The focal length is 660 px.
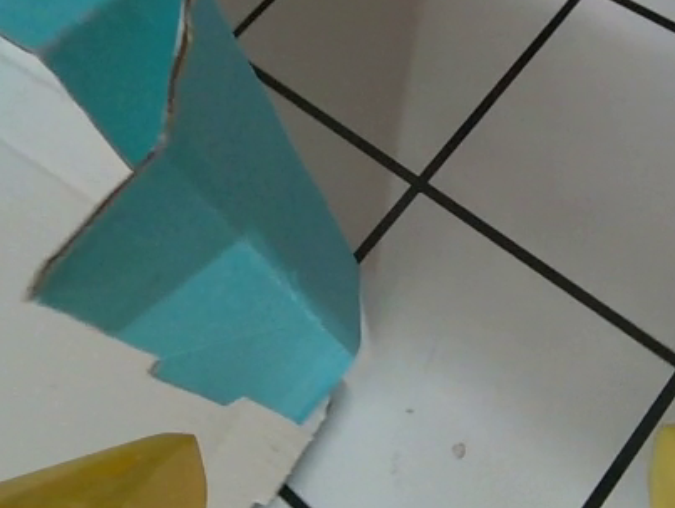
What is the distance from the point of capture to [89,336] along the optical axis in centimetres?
23.2

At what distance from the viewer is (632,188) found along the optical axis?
0.20 meters

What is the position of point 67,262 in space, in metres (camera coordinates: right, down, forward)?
(-0.035, 0.001, 0.091)

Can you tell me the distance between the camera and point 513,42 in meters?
0.23

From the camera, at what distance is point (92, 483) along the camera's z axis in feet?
0.26

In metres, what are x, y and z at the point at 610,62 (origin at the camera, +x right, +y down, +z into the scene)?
(0.095, -0.066, 0.218)

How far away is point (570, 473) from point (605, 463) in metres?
0.01

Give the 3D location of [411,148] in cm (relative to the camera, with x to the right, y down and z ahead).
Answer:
(2.6, -3.7, 22.6)

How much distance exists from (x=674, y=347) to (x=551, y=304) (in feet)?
0.12

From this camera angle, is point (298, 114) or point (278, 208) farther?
point (298, 114)

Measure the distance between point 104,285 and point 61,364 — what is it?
0.483 feet

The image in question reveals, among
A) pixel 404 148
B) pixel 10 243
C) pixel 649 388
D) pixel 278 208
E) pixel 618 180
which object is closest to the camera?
pixel 278 208

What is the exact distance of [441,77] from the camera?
0.23 m

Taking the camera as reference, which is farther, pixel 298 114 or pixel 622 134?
pixel 298 114

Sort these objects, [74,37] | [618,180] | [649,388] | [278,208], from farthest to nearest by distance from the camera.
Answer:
[618,180] → [649,388] → [278,208] → [74,37]

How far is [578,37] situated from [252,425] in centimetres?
17.1

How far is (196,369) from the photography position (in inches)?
5.34

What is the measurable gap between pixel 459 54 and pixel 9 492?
0.20 m

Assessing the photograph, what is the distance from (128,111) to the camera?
0.10m

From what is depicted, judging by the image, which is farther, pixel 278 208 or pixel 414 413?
pixel 414 413

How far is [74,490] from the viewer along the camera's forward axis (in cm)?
7.8

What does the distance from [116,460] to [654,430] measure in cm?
15.1

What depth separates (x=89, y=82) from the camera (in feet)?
0.33
